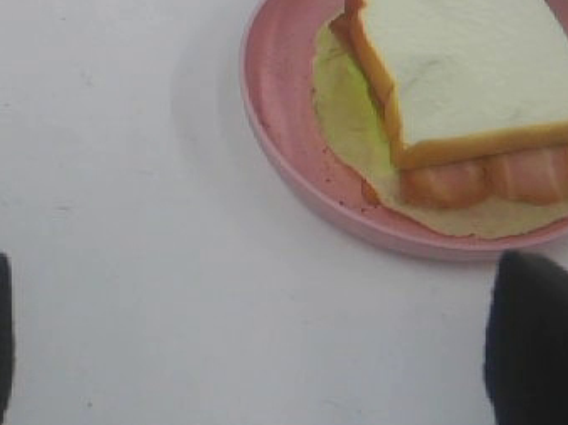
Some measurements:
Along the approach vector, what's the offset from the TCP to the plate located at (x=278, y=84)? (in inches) around 12.8 in
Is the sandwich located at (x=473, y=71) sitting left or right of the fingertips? right
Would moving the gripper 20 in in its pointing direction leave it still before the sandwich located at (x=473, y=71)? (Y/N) N
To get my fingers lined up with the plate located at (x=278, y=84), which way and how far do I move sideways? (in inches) 0.8 in right
